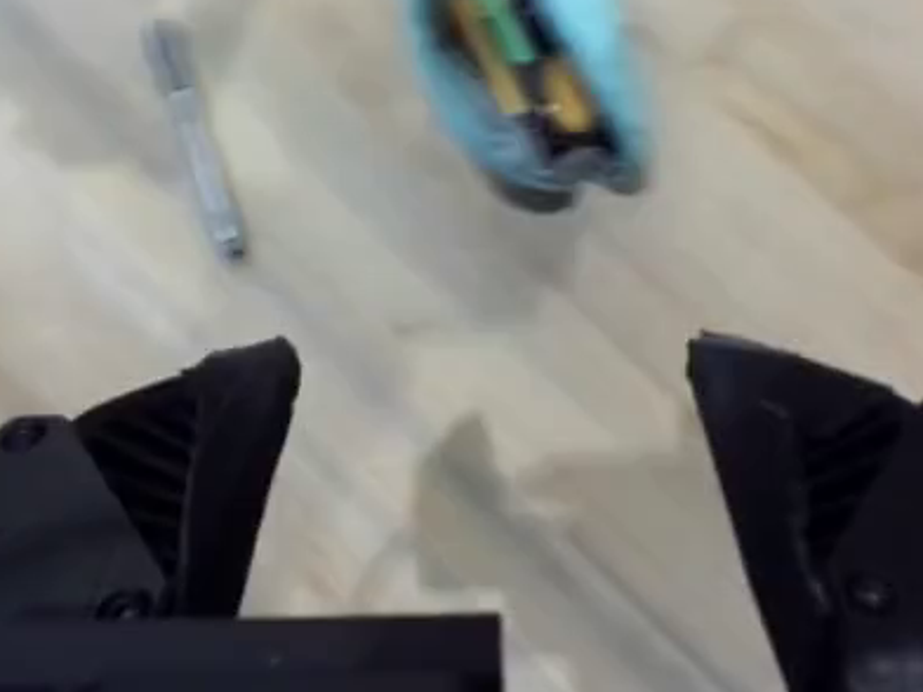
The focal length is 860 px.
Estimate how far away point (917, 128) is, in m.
0.46
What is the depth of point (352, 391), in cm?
46.1
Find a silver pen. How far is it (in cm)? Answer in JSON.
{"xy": [165, 41], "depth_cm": 48.4}
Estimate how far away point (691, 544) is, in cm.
44.0
